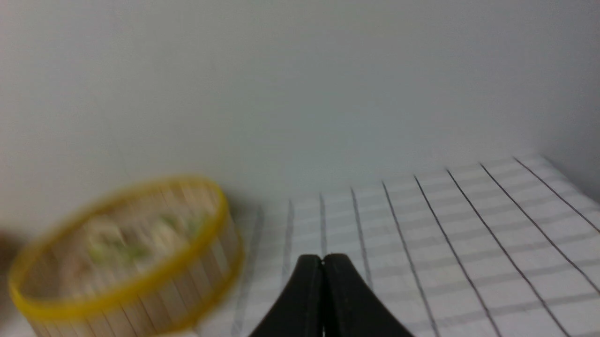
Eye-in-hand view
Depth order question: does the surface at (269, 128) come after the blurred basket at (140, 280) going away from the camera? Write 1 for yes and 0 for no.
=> 1
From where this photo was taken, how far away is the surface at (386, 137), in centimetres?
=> ~61.7 cm.
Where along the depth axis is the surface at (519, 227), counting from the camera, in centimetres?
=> ~45.5 cm.
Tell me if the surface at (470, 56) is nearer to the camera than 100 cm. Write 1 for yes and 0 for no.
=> 1
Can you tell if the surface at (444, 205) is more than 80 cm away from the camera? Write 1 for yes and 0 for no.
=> 0
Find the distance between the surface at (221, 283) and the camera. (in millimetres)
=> ~454 mm.
